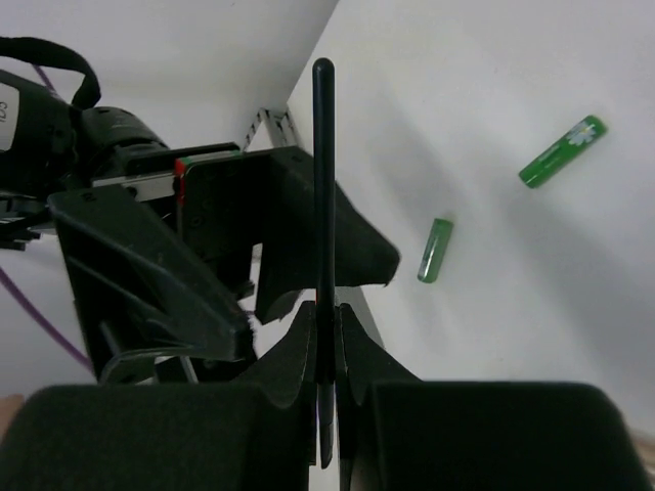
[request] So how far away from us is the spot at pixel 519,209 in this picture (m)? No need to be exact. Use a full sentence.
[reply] The spot at pixel 519,209 lies at roughly 0.36 m from the camera.
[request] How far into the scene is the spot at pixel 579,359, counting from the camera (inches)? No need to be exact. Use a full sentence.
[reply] From the viewpoint of this photo, the spot at pixel 579,359 is 12 in away.
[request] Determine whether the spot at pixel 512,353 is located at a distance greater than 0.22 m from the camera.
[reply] yes
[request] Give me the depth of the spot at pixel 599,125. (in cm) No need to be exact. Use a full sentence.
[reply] The range from the camera to the spot at pixel 599,125 is 30 cm.
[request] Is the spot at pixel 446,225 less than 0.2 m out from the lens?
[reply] no
